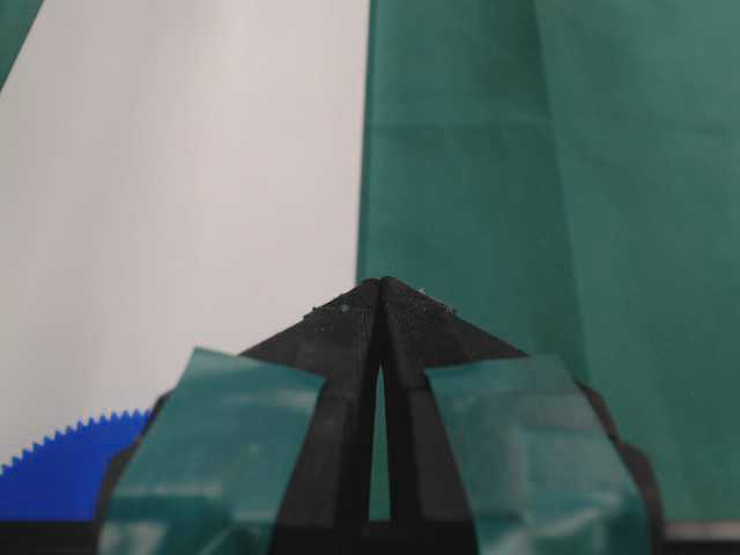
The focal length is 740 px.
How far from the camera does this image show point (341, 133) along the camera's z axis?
424 mm

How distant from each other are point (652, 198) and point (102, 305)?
0.29 m

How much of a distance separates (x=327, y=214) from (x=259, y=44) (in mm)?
151

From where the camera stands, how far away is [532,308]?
357 mm

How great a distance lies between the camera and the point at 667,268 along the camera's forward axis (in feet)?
1.23

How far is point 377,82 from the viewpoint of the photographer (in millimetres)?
452

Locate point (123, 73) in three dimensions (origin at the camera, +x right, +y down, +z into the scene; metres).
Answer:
(-0.145, -0.124, 0.455)

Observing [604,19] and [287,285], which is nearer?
[287,285]

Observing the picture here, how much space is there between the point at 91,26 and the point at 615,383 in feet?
1.28

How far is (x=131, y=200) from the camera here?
15.50 inches

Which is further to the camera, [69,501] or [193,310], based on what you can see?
[193,310]

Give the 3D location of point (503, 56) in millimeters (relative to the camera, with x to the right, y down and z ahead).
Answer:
(93, -138, 467)

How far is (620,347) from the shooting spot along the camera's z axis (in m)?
0.35

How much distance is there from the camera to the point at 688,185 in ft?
1.33

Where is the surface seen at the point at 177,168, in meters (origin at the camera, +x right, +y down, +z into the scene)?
(-0.100, -0.058, 0.408)

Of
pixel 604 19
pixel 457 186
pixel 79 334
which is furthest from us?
pixel 604 19

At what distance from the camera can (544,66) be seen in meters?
0.46

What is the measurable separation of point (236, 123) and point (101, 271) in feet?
0.40

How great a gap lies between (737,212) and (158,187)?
1.029ft

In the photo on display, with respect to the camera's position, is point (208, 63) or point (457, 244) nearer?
point (457, 244)

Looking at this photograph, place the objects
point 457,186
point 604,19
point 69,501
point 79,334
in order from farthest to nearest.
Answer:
point 604,19 > point 457,186 > point 79,334 > point 69,501

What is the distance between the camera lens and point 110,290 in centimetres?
35.9

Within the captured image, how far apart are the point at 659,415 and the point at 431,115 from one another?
211 millimetres
